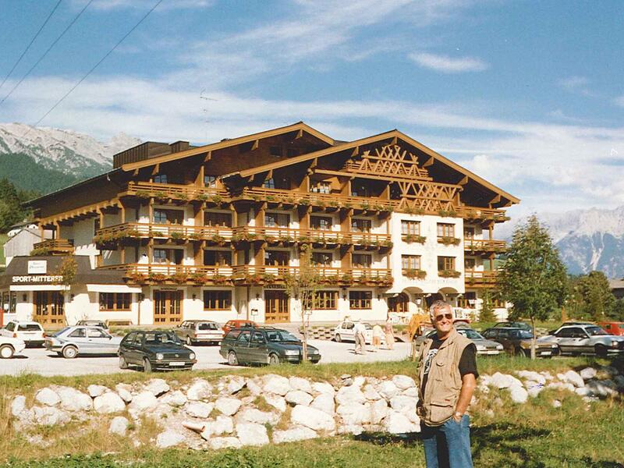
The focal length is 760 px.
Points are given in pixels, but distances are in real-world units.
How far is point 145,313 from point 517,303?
94.3 ft

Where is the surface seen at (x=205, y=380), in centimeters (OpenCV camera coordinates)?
(-311, 427, 2247)

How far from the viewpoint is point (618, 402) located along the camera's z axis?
2647 centimetres

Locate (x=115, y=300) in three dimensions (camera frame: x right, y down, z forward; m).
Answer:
(-13.76, 4.68, 54.14)

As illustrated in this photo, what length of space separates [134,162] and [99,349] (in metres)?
23.3

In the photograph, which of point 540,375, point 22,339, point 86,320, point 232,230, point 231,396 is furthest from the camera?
point 232,230

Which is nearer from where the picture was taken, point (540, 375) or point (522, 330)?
point (540, 375)

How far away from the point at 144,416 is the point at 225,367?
321 inches

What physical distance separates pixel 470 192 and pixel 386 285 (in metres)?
13.9

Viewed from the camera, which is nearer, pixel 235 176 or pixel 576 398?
pixel 576 398

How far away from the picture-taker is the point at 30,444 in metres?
18.3

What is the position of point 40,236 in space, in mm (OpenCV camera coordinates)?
(-24520, 246, 70035)

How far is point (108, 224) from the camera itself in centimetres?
5844

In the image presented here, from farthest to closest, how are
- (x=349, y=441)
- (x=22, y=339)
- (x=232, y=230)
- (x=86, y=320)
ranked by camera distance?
(x=232, y=230), (x=86, y=320), (x=22, y=339), (x=349, y=441)

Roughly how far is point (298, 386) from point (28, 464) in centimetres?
1134

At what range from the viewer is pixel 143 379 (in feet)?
71.3

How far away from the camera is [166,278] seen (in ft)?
176

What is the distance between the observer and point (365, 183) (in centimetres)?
6383

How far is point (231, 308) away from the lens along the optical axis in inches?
2287

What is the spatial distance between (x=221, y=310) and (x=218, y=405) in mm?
36130

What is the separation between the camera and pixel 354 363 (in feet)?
86.4

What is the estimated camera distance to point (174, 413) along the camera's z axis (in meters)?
21.1

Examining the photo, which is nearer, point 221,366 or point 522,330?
point 221,366
